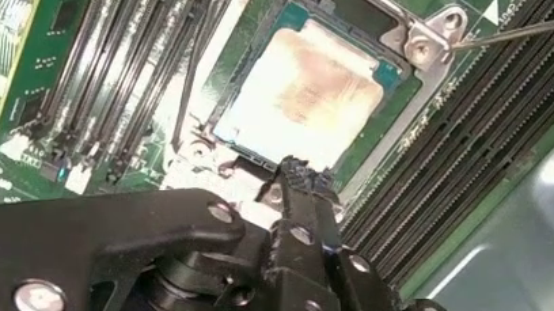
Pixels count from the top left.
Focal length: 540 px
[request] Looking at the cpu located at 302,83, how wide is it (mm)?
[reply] 43 millimetres
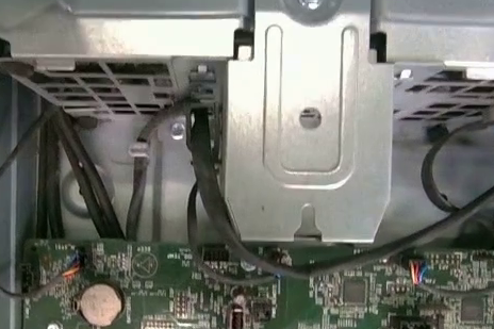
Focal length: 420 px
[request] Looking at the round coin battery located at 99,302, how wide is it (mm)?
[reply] 21 millimetres
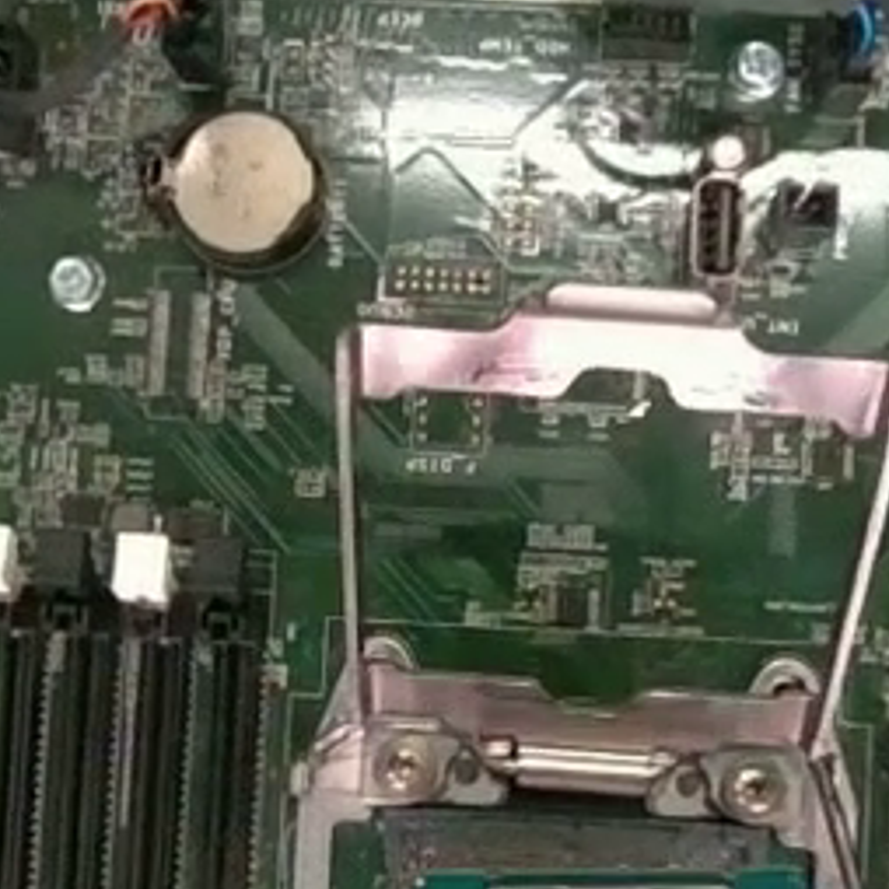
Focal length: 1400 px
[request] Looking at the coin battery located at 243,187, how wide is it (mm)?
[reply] 22 millimetres
